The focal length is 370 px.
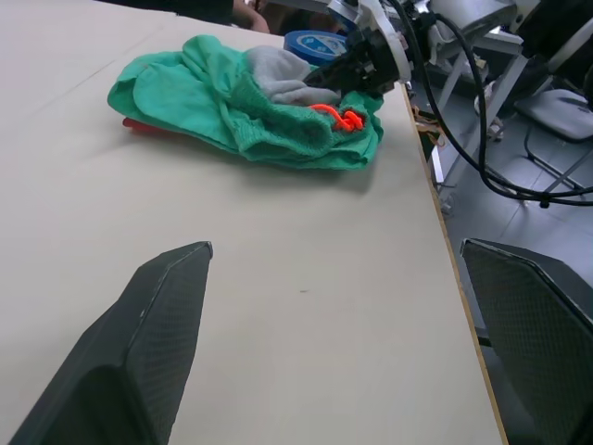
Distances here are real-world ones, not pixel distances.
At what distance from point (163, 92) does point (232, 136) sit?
0.248 feet

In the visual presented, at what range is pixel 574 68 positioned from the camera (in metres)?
0.314

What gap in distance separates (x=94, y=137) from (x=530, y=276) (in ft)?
1.025

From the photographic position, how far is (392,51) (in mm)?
323

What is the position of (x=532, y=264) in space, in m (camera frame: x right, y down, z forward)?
(0.047, 0.009, 0.072)

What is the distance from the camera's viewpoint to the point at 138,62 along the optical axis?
0.329 m

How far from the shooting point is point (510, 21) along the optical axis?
0.323 metres

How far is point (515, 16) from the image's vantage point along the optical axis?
1.053 ft

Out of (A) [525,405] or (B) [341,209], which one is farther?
(B) [341,209]

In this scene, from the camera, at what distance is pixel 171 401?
0.231 ft

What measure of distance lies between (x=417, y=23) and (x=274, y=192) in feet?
0.675

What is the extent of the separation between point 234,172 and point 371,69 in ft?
0.550

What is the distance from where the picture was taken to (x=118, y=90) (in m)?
0.300

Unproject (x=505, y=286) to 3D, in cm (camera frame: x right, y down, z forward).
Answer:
(4.6, 1.4, 8.0)

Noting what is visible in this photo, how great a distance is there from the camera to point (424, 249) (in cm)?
26.3

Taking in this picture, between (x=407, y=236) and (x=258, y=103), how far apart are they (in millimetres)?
160

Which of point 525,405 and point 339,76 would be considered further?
point 339,76

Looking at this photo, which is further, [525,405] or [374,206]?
[374,206]

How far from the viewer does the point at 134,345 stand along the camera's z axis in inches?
2.26

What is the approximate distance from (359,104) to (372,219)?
0.124m

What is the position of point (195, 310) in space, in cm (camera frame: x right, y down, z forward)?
(-2.4, 2.1, 8.7)
